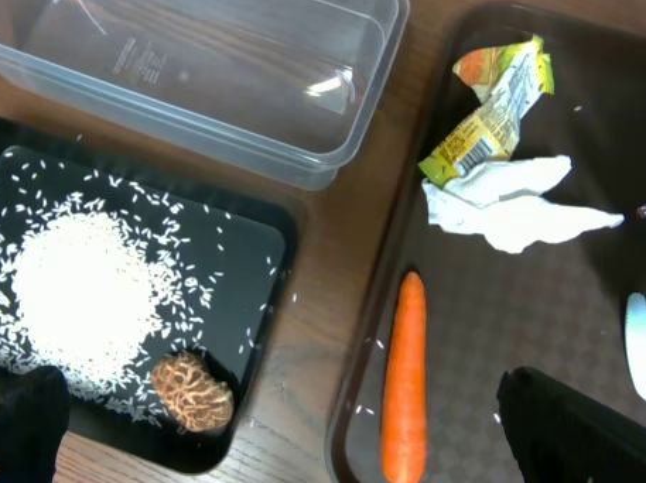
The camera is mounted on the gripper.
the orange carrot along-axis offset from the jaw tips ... 16.7 centimetres
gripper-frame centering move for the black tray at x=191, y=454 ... left 6.7 centimetres; down 21.0 centimetres
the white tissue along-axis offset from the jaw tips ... 23.0 centimetres
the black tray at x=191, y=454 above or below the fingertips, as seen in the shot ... below
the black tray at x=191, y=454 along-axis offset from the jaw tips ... 14.7 centimetres
